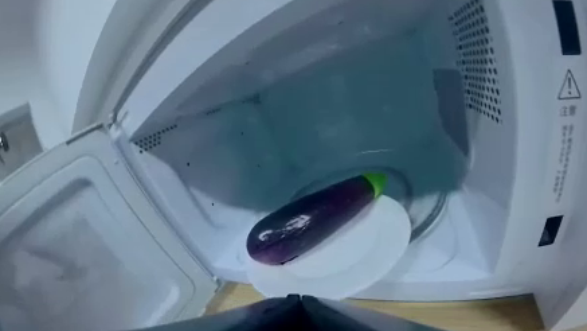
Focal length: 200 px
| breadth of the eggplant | 4 cm |
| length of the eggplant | 15 cm |
